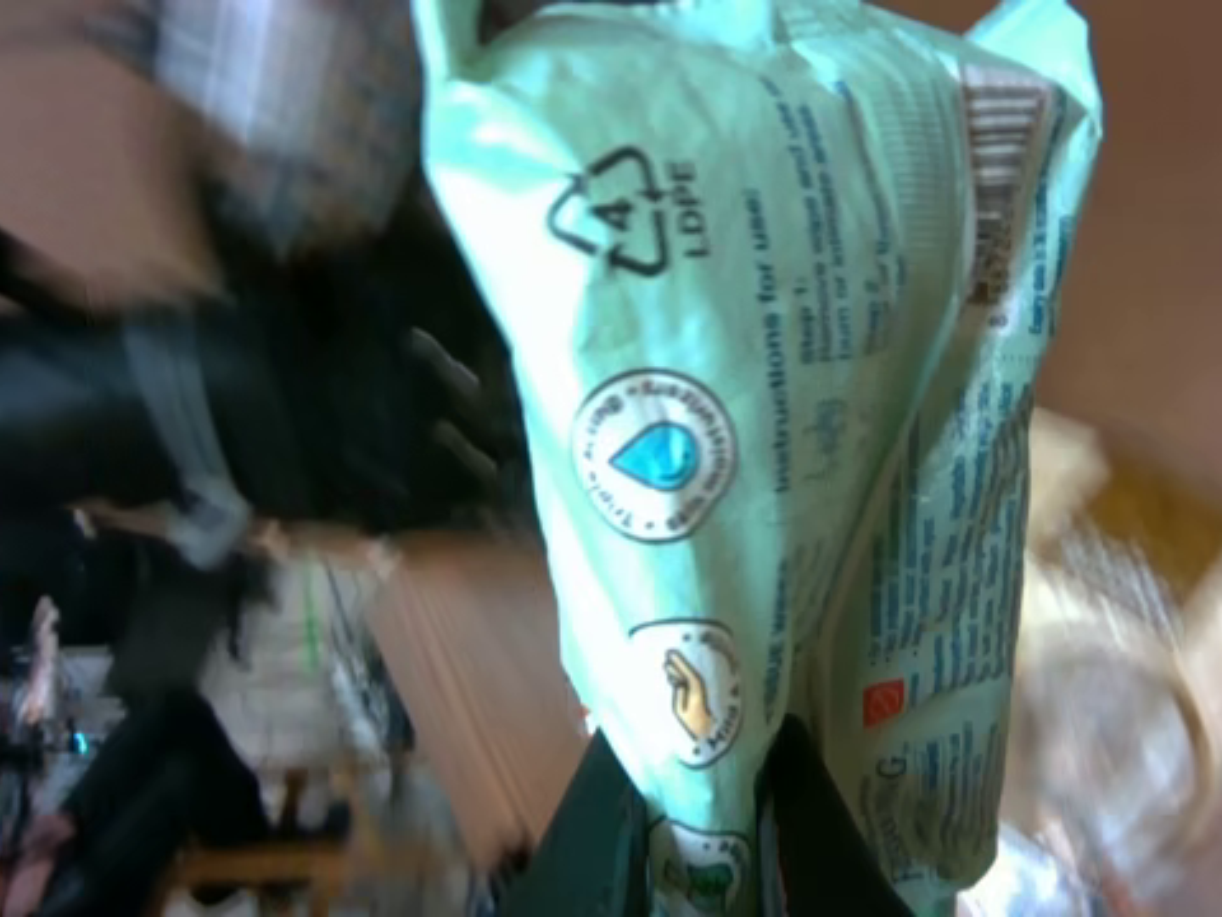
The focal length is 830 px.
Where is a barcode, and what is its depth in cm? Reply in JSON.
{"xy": [1004, 92], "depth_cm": 8.4}
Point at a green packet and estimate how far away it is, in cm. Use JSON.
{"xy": [762, 187], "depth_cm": 6.7}
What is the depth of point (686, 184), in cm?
6.4
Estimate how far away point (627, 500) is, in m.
0.064
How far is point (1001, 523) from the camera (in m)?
0.098
